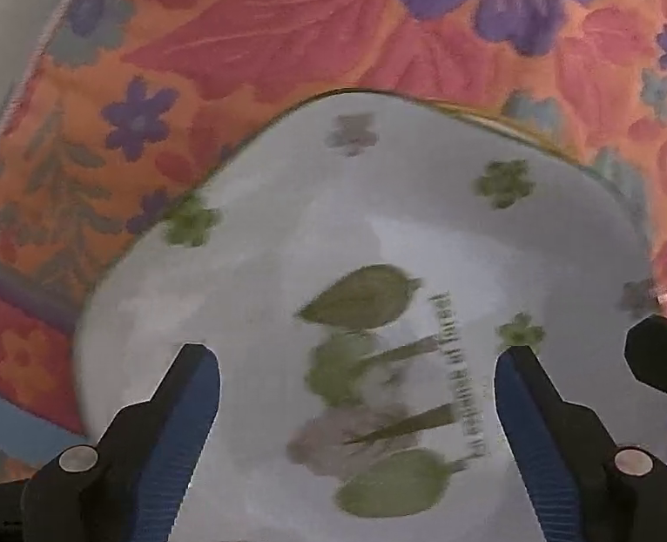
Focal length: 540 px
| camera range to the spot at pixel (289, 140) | 5.9in |
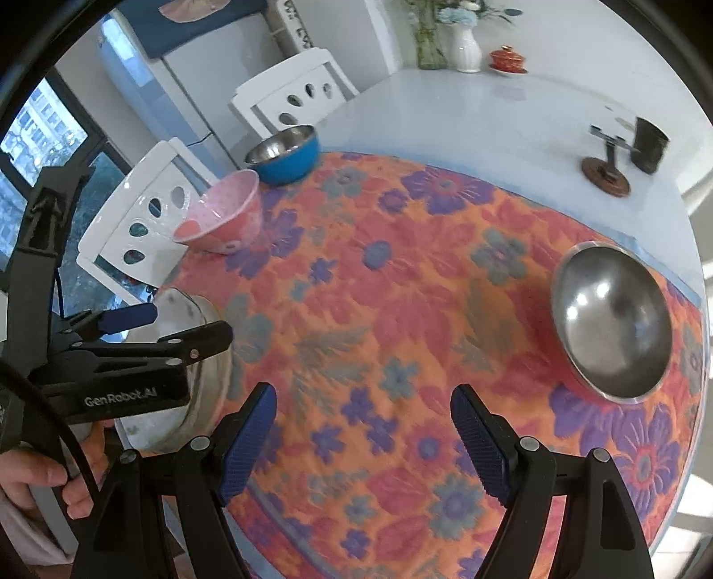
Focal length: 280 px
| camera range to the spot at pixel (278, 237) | 13.4in |
